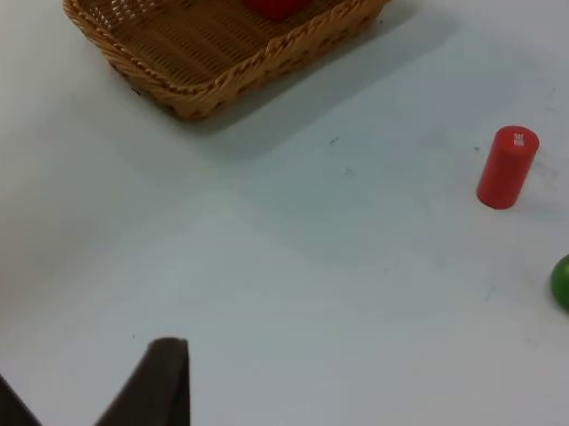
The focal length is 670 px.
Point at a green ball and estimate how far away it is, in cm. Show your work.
Pixel: (560, 276)
Edges: (559, 261), (559, 304)
Span in pixels = 304 - 261 = 43 px
True span ≈ 2.7 cm
Distance from the camera = focal length × true span / span in pixels = 670 × 2.7 / 43 = 42.1 cm
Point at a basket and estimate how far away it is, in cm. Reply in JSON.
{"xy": [167, 19], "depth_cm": 64.0}
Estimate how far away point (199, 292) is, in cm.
45.0
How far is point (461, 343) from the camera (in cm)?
41.9
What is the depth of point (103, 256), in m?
0.47
